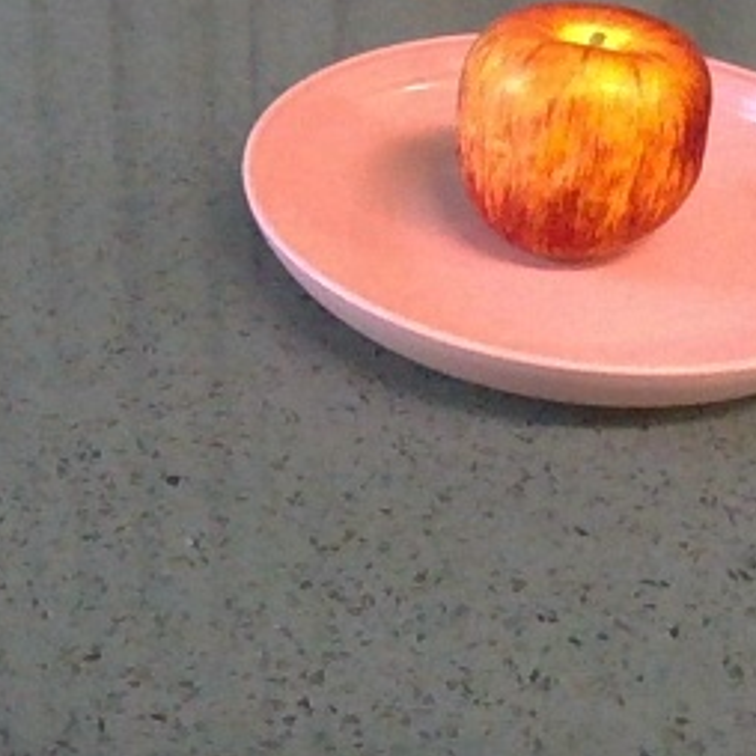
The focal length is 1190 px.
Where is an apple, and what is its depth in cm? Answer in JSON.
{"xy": [578, 96], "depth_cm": 30.1}
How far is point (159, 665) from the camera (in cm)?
22.2
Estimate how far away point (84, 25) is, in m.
0.512
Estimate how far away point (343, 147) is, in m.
0.380
